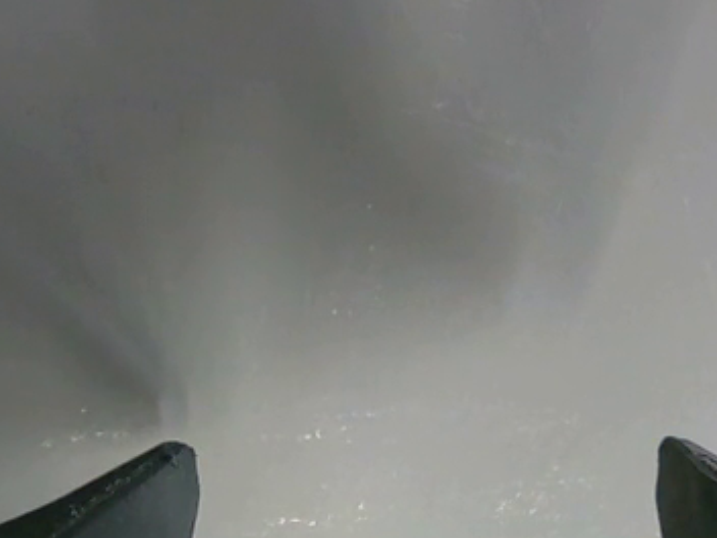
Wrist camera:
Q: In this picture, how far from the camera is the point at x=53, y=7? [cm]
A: approximately 11.3 cm
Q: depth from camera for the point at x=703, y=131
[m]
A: approximately 0.157 m
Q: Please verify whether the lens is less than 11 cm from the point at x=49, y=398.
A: no
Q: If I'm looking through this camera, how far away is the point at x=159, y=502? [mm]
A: approximately 128 mm
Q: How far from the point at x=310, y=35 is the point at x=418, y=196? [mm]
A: approximately 35 mm
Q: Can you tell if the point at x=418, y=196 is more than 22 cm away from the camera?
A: no
